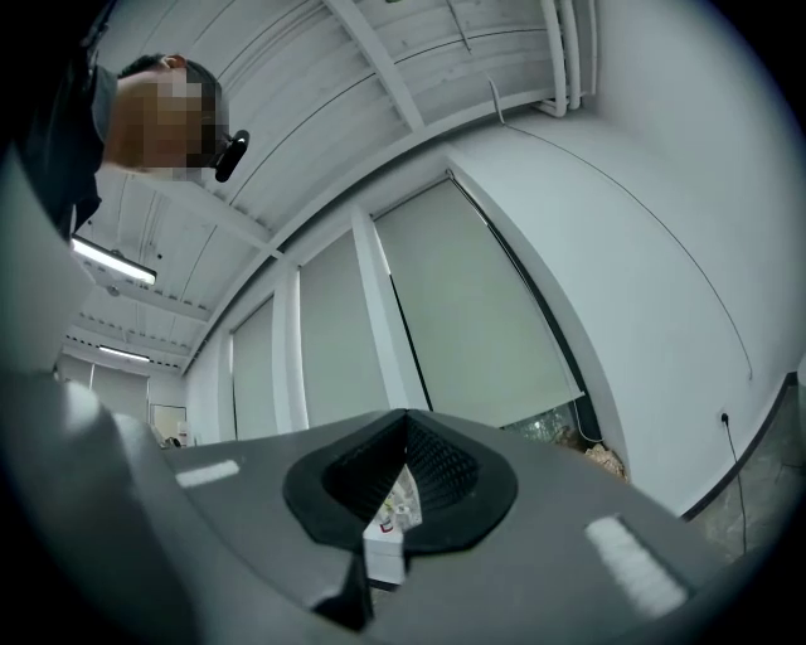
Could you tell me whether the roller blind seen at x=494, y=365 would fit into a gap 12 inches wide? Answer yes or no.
no

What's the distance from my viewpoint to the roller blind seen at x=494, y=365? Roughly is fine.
The roller blind seen at x=494, y=365 sits about 34 inches away.

